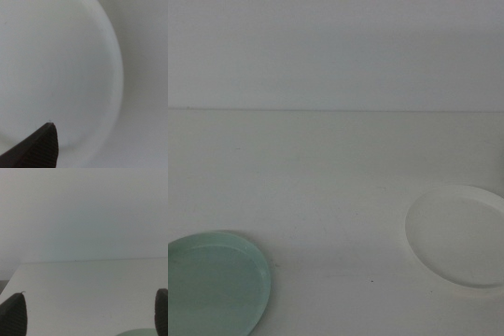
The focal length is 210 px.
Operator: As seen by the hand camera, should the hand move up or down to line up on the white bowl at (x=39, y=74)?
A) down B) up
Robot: B)
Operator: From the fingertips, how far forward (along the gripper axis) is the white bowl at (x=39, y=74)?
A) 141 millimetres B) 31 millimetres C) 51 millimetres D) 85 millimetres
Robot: D)
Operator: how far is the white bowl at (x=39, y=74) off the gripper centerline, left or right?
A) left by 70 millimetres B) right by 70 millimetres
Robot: A)
